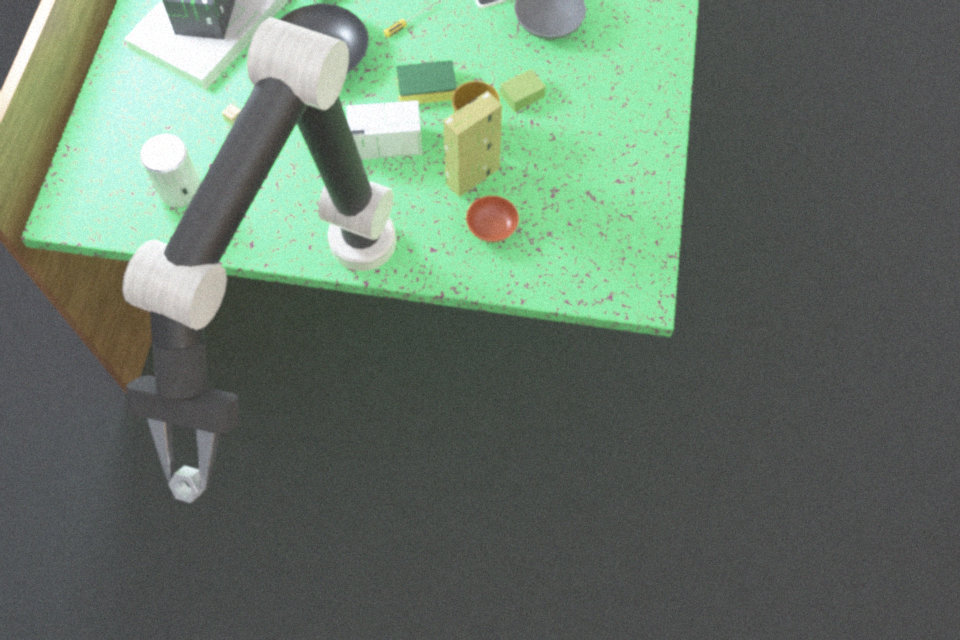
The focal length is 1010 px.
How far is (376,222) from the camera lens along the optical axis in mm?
1544

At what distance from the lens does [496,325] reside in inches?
92.69

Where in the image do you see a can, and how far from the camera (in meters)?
(170, 169), 1.603 meters

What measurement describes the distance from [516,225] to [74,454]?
3.879 feet

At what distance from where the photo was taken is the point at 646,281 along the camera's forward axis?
5.392ft

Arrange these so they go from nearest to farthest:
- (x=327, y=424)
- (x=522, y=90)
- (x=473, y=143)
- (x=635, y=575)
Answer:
1. (x=473, y=143)
2. (x=522, y=90)
3. (x=635, y=575)
4. (x=327, y=424)

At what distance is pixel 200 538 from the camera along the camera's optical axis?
2.13 m

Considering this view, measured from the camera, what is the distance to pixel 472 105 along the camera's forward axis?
1.58m

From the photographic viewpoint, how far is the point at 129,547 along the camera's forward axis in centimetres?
212.2

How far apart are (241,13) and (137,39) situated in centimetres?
19.0

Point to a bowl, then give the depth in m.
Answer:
[492, 218], 1.689 m

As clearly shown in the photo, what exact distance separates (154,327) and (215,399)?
0.378 feet

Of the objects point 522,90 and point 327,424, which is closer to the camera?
point 522,90

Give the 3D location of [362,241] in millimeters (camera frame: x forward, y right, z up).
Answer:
(1605, -186, 124)

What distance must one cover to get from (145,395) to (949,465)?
1.74m

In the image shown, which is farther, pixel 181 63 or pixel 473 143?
pixel 181 63

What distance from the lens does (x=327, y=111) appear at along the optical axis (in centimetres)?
124.4

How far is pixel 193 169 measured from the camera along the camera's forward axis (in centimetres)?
165.8

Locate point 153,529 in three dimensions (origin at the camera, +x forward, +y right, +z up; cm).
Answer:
(213.9, -68.9, -44.2)
